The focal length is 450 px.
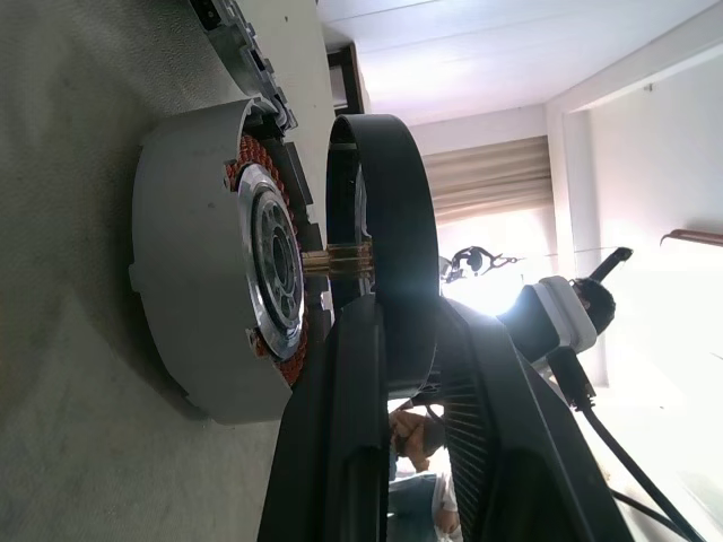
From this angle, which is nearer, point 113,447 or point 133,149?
point 113,447

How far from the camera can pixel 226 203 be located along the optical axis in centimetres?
10.7

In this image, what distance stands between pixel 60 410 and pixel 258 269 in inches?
2.18

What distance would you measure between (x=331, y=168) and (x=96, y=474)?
13.7 cm

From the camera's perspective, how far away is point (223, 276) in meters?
0.106

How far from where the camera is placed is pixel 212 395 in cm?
12.2

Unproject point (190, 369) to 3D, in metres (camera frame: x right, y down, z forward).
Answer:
(-0.045, 0.025, 0.115)

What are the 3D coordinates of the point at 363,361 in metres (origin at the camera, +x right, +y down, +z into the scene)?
(0.000, 0.014, 0.071)

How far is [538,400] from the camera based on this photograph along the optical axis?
0.067 metres

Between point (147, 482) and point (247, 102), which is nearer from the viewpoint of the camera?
point (147, 482)

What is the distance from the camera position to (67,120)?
0.307ft

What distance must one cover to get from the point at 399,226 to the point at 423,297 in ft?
0.056

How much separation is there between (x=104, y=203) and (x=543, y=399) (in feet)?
0.332

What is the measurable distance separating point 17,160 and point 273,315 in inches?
2.74

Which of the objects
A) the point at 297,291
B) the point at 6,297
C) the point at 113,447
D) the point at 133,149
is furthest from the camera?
the point at 297,291

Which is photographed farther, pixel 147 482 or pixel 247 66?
pixel 247 66

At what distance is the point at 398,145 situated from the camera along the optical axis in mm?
114

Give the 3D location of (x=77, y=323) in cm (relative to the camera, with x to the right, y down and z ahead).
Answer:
(-5.8, 1.0, 8.9)

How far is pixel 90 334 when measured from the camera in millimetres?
93

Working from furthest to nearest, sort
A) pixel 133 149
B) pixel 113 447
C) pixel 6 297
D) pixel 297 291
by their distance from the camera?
pixel 297 291 > pixel 133 149 > pixel 113 447 > pixel 6 297

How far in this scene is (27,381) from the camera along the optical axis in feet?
0.247

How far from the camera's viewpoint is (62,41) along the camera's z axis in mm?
95

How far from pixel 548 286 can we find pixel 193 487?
8.71 inches
